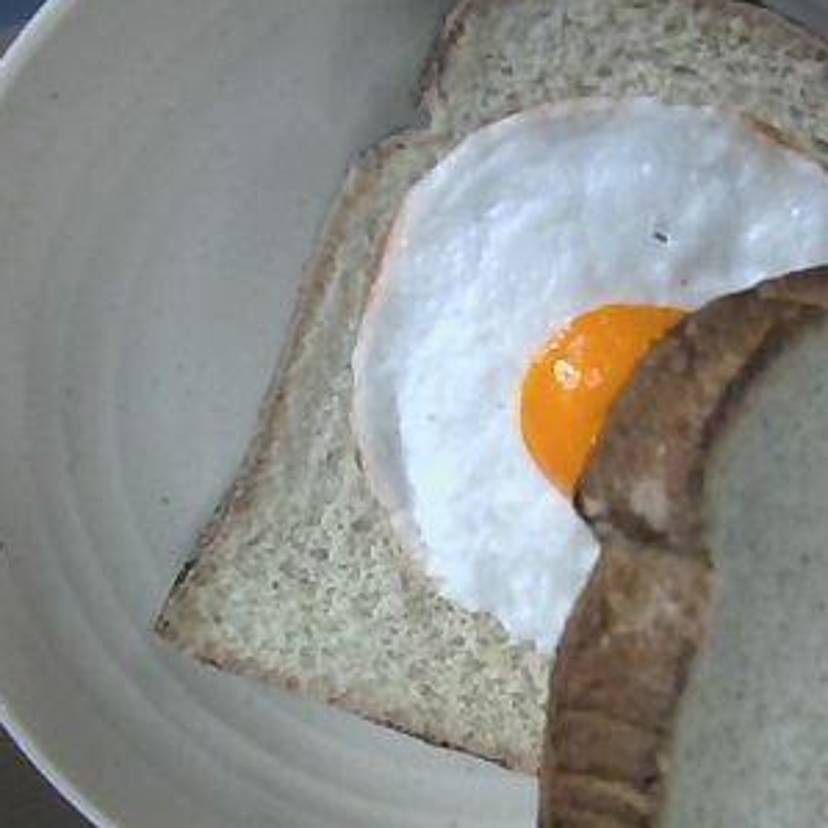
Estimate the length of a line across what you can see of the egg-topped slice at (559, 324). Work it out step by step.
Real size ≈ 8.3 cm
Edges: (393, 522), (734, 118)
Size in pixels = √((734 - 393)² + (522 - 118)²) = 529 px
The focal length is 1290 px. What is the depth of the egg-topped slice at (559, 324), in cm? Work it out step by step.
Distance from the camera = focal length × real size / size in pixels = 1290 × 8.3 / 529 = 20.2 cm
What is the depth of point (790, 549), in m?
0.155
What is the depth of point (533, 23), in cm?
18.9
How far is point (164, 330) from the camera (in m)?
0.214
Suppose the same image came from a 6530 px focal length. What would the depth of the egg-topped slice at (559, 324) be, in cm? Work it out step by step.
Distance from the camera = focal length × real size / size in pixels = 6530 × 8.3 / 529 = 102.5 cm
